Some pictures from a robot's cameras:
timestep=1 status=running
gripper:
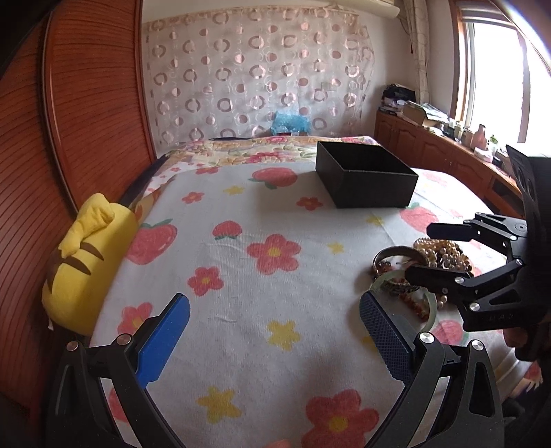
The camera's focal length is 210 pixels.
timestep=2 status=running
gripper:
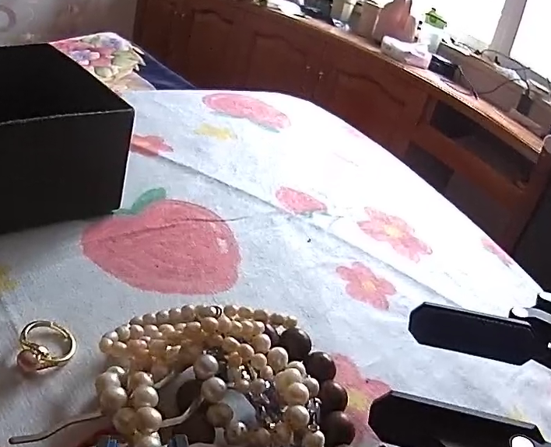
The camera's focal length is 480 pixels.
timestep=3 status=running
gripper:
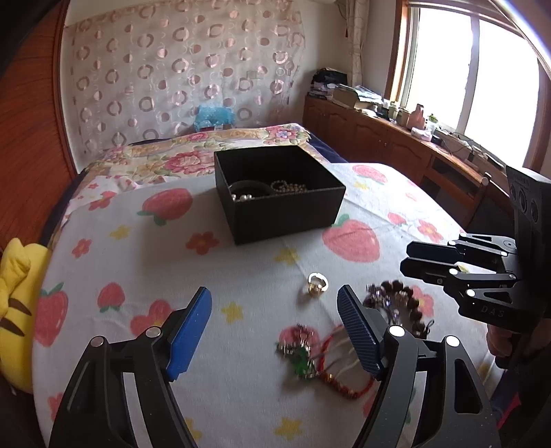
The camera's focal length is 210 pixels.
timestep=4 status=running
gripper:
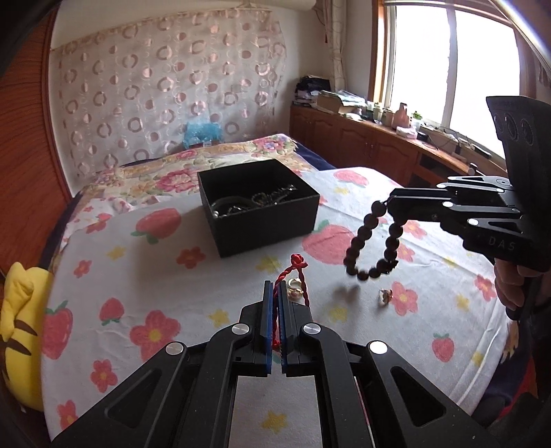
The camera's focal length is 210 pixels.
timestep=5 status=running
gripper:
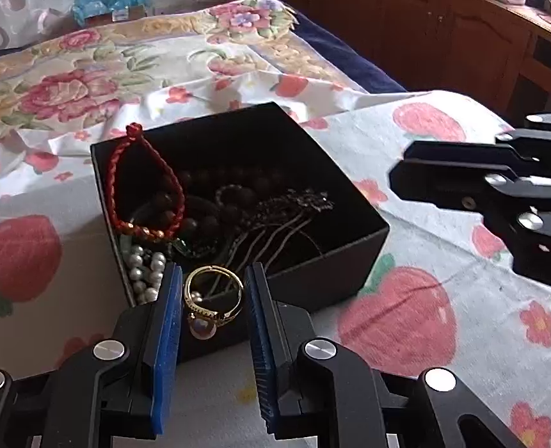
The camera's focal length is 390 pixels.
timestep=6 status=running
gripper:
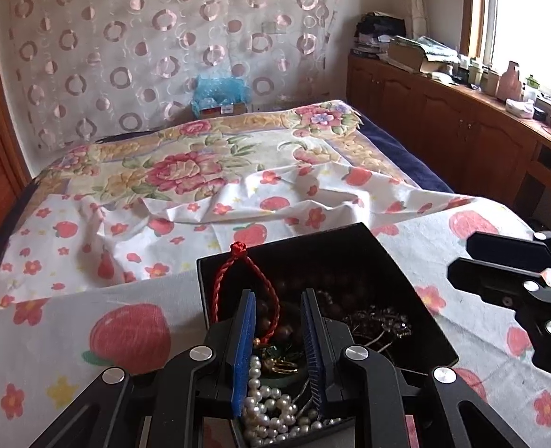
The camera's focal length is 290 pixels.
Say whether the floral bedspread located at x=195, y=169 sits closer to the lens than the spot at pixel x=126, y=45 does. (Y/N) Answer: Y
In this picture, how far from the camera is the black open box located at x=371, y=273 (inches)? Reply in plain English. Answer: It's 8.0in away.
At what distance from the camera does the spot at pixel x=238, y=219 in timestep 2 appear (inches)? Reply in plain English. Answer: About 10.3in from the camera.
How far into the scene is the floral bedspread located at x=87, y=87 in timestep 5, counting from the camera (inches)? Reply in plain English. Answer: The floral bedspread located at x=87, y=87 in timestep 5 sits about 35.0in away.
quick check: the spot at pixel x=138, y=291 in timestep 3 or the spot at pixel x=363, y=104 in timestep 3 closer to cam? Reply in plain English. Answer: That would be the spot at pixel x=138, y=291 in timestep 3.
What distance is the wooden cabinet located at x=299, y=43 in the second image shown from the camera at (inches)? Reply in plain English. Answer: Approximately 61.7in.
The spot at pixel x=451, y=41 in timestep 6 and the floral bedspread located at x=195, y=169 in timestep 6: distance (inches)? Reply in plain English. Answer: Looks like 70.5in.
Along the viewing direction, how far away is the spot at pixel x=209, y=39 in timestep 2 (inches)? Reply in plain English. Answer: Close to 73.4in.
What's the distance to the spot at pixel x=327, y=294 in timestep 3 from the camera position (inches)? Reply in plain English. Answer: About 7.5in.
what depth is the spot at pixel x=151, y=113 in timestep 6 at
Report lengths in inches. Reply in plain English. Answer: I'd estimate 67.5in.
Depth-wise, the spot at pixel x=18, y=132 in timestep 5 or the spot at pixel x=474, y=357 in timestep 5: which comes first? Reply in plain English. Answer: The spot at pixel x=474, y=357 in timestep 5 is the nearer one.
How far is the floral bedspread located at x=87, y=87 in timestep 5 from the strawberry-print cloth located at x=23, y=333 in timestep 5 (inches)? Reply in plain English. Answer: Roughly 34.8in in a straight line.
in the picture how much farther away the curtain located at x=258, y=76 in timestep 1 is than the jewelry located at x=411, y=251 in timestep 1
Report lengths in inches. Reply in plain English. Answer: Just about 55.1in.
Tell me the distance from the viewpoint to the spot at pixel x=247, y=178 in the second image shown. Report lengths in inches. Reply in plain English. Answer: I'd say 12.1in.
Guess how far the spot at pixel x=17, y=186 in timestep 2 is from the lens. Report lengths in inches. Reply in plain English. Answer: Close to 7.3in.
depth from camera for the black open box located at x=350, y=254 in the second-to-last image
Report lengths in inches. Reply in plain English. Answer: It's roughly 7.3in from the lens.
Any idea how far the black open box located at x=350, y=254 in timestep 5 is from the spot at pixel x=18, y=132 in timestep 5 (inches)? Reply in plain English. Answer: Straight line: 32.3in.
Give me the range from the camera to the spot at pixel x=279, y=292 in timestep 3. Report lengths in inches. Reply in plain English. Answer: Roughly 7.3in from the viewpoint.
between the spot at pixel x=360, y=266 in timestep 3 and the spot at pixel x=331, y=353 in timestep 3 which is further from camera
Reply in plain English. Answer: The spot at pixel x=360, y=266 in timestep 3 is further.
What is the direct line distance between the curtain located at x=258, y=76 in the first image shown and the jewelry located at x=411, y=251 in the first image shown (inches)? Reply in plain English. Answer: 81.8in or so.
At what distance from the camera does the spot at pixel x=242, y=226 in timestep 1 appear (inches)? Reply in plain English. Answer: 9.9in.
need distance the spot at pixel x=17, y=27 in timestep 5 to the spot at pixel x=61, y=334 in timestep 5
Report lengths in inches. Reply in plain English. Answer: approx 76.5in
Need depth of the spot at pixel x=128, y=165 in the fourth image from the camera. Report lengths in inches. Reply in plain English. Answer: Maybe 43.1in.
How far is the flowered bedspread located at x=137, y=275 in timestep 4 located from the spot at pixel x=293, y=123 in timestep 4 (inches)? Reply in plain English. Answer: Roughly 91.2in.
